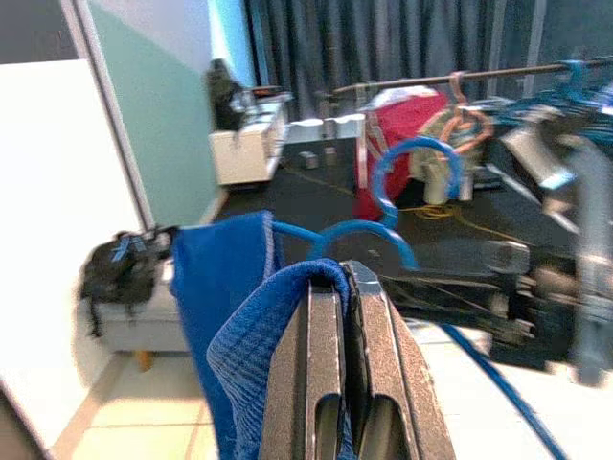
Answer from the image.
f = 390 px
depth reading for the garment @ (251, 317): 11.0 cm
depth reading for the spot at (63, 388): 105.2 cm
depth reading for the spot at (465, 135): 105.9 cm
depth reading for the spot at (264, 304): 10.6 cm
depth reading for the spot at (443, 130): 103.5 cm
